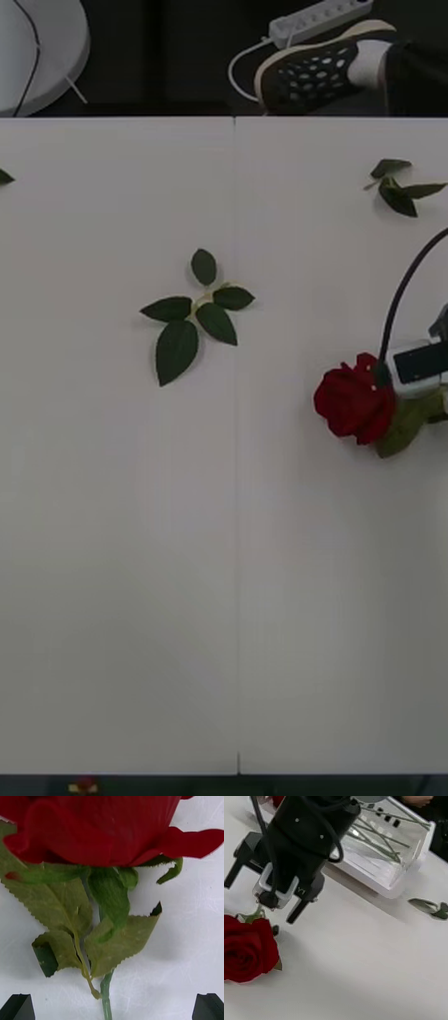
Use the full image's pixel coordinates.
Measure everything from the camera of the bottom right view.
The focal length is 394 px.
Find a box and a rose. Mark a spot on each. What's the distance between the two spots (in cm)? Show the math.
Box: pixel (384, 854), depth: about 94.2 cm
Rose: pixel (241, 948), depth: about 46.7 cm
Offset in the image plane: about 27.2 cm
Depth offset = 94.2 - 46.7 = 47.5 cm
Distance = sqrt(offset in the image plane^2 + depth offset^2) = sqrt(27.2^2 + 47.5^2) = 54.7 cm
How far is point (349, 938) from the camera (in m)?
0.673
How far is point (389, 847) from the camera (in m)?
0.961
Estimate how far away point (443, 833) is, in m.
1.170
